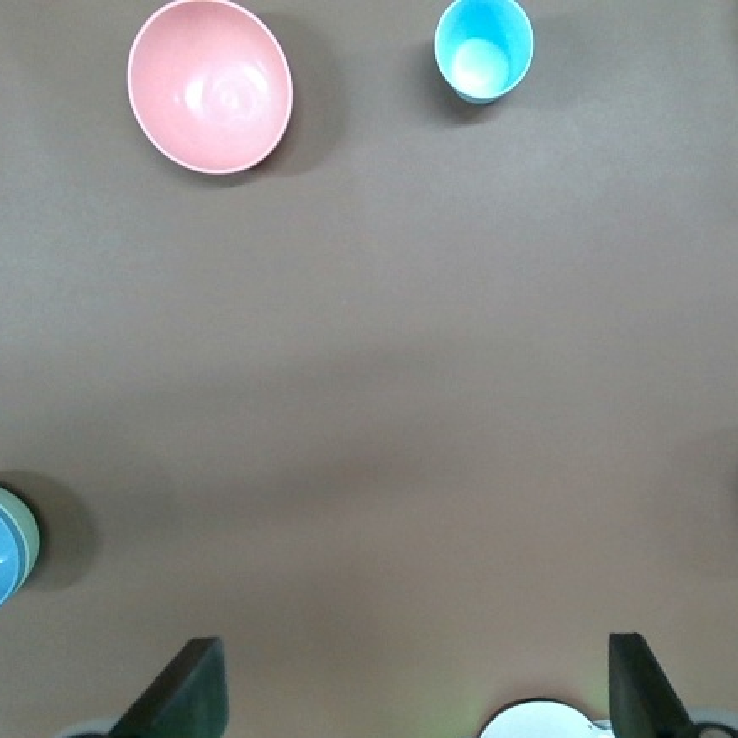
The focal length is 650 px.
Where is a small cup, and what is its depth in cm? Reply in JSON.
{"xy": [483, 46], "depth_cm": 56.9}
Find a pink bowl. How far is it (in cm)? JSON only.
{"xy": [210, 91], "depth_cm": 57.0}
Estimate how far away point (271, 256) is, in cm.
61.9
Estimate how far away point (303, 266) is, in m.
0.622
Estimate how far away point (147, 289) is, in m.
0.626
